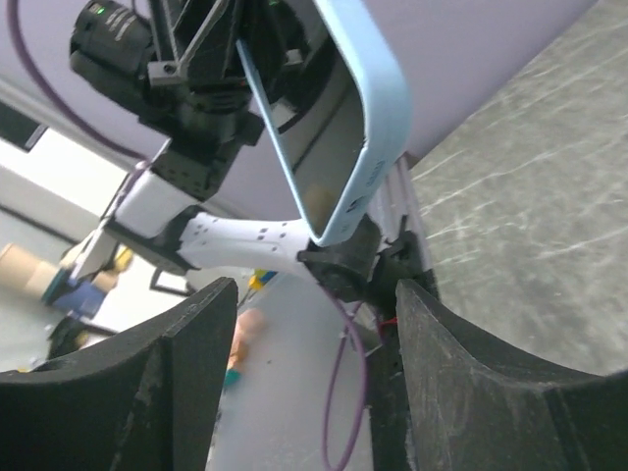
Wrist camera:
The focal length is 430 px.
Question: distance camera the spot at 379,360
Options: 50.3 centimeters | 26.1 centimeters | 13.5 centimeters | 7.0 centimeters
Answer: 50.3 centimeters

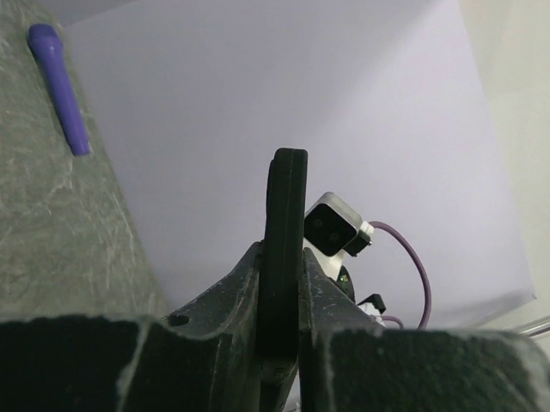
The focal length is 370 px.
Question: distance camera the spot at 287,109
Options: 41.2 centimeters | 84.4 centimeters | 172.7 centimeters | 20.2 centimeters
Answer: 84.4 centimeters

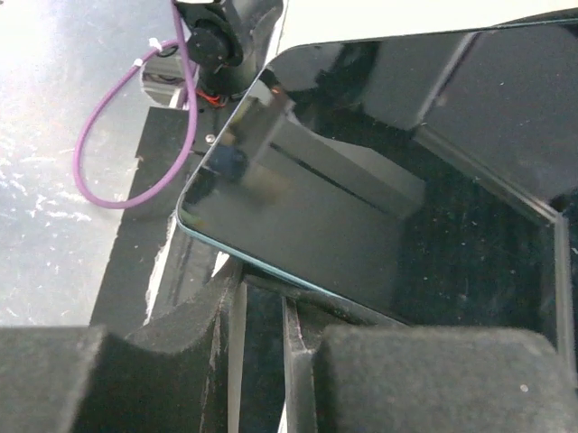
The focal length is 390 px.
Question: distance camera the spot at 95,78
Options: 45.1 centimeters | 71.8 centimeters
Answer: 45.1 centimeters

